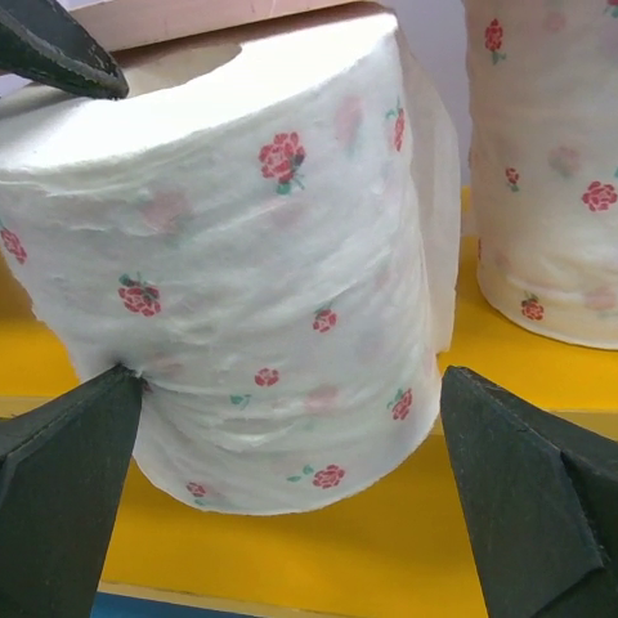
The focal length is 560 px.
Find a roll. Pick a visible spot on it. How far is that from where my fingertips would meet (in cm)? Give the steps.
Where the fingertips would meet: at (289, 377), depth ≈ 14.9 cm
Roll: at (223, 211), depth ≈ 10.6 cm
Ahead = object depth − fingertip depth = 10.6 − 14.9 = -4.3 cm
Right of the fingertips ≈ -1.2 cm
Down from the fingertips ≈ -3.6 cm
Distance = √(ahead² + right² + down²) = √((-4.3)² + (-1.2)² + (-3.6)²) = 5.7 cm
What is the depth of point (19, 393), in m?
0.236
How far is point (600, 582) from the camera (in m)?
0.072
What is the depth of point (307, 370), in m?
0.129
